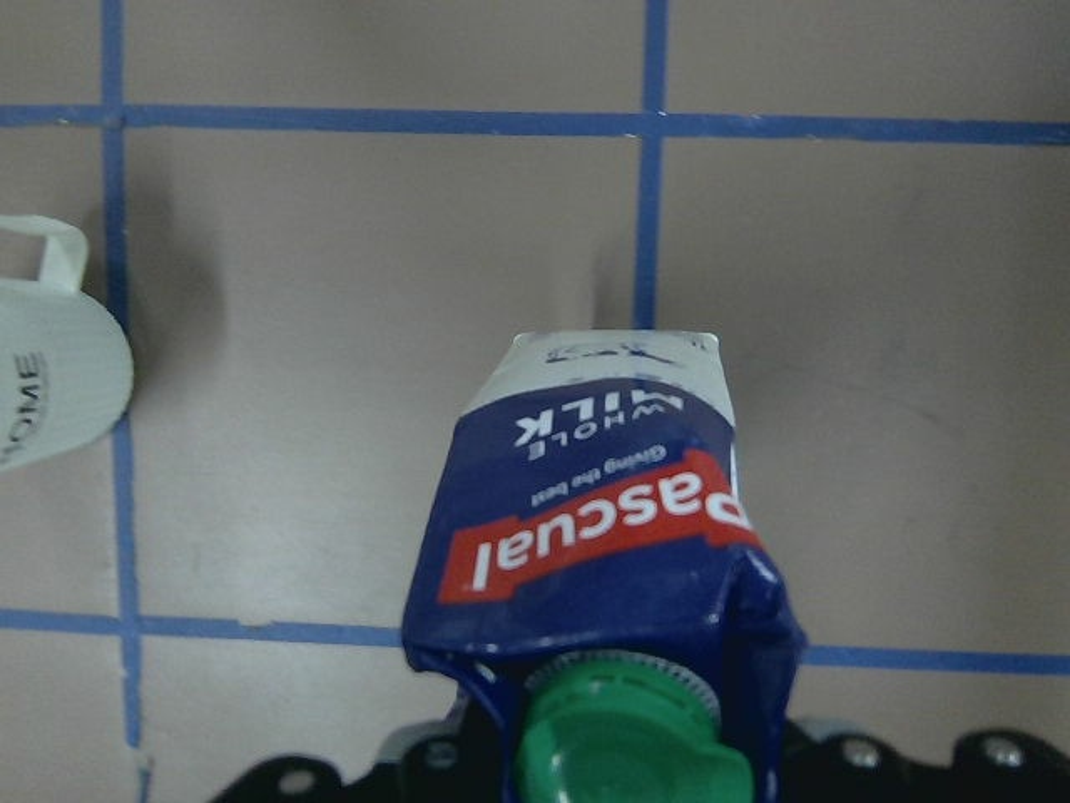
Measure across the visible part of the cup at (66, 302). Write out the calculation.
Physical size ≈ 10.1 cm
Edges: (66, 223), (66, 450)
Apparent size = 450 − 223 = 227 px
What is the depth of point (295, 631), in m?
0.375
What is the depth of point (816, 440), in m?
0.352
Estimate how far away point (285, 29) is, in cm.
34.1
